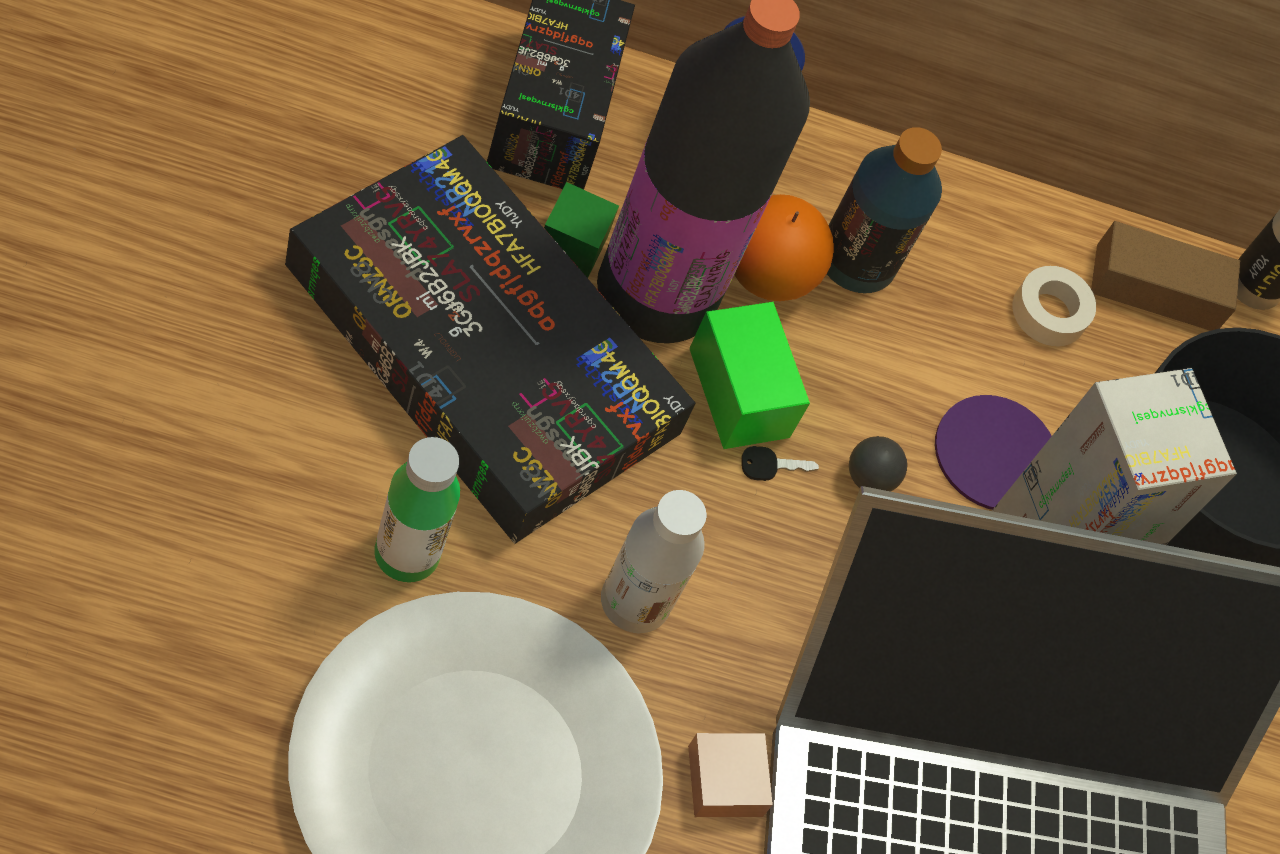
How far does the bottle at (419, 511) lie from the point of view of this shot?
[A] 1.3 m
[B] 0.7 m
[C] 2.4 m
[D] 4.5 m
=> A
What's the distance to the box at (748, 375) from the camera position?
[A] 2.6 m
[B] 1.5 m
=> B
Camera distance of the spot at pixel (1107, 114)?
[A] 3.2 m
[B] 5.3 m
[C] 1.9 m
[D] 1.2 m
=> C
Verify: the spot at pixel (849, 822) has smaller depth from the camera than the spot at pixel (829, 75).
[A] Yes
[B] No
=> A
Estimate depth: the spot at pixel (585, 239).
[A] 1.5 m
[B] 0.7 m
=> A
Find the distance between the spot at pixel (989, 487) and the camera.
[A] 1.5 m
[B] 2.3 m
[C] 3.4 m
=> A
